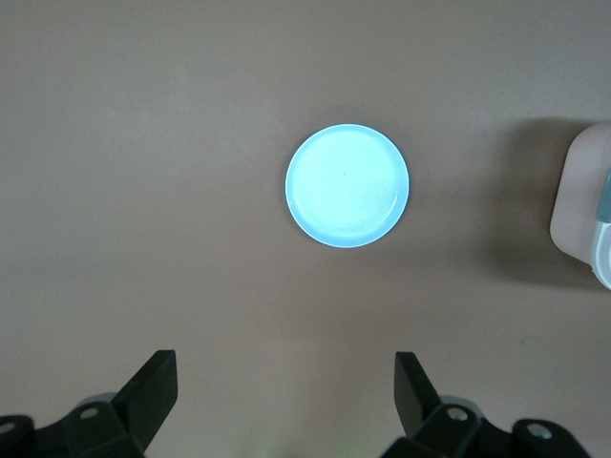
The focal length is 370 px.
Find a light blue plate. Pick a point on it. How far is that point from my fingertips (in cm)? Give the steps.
Where the fingertips would meet: at (285, 373), depth ≈ 16.4 cm
Light blue plate: at (347, 176), depth ≈ 57.0 cm
Forward = object depth − fingertip depth = 57.0 − 16.4 = 40.6 cm
Right of the fingertips ≈ 7.0 cm
Down from the fingertips ≈ -15.0 cm
Straight-line distance = √(forward² + right² + down²) = √(40.6² + 7.0² + (-15.0)²) = 43.8 cm
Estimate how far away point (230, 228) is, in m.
0.60
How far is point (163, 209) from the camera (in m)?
0.60
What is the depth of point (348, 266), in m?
0.60
